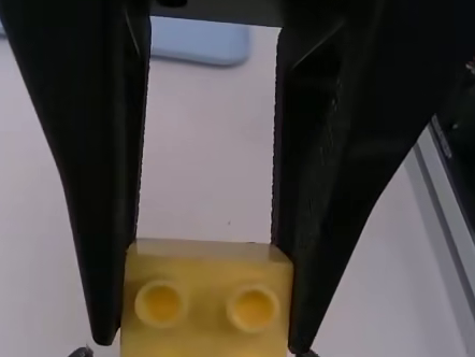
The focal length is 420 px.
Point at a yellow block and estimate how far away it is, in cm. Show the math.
Location: (207, 302)
Edge pixels: (120, 342), (286, 348)
Apparent span = √((286 - 120)² + (348 - 342)²) = 166 px
Physical span ≈ 3.2 cm
Distance from the camera = focal length × physical span / apparent span = 420 × 3.2 / 166 = 8.1 cm
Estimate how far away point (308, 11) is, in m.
0.09
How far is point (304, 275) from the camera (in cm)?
7.6
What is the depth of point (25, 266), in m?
0.29
